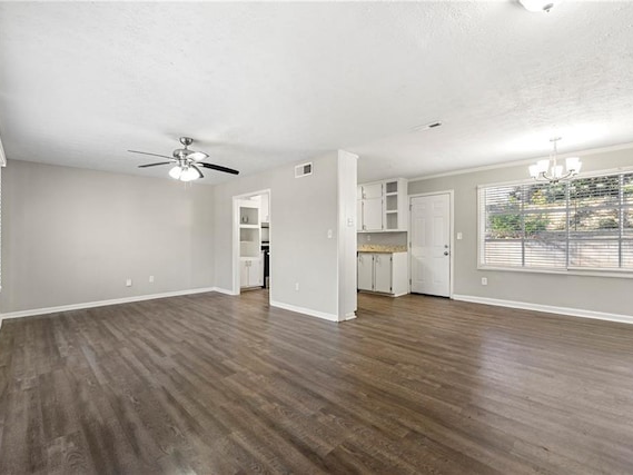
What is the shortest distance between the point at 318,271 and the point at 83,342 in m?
3.09

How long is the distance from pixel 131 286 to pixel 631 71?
724cm

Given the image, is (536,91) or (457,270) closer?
(536,91)

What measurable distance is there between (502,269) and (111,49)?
6.04m

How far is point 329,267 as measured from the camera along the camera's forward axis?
4.59 metres

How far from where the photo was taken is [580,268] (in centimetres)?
476

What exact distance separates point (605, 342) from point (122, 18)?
5.38 meters

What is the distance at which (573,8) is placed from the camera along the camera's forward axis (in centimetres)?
175

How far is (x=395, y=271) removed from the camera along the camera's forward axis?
640 centimetres

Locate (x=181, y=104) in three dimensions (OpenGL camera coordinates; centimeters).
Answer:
(-128, 126, -288)

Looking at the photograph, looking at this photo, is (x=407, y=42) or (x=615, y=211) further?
(x=615, y=211)

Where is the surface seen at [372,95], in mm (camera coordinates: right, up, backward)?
(494, 1271, -2765)

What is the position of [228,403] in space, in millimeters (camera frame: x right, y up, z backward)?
(-646, -1215, -2242)

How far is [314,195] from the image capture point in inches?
191

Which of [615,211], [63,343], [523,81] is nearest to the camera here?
[523,81]

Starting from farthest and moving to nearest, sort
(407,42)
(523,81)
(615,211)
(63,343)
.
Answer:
1. (615,211)
2. (63,343)
3. (523,81)
4. (407,42)

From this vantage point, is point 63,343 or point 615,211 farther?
point 615,211

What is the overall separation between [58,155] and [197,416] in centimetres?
458

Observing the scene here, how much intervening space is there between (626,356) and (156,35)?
4958 mm

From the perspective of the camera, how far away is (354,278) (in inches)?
190

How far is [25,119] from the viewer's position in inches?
125

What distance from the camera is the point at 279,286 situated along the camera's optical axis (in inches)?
213

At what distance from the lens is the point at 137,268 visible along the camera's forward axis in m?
5.94
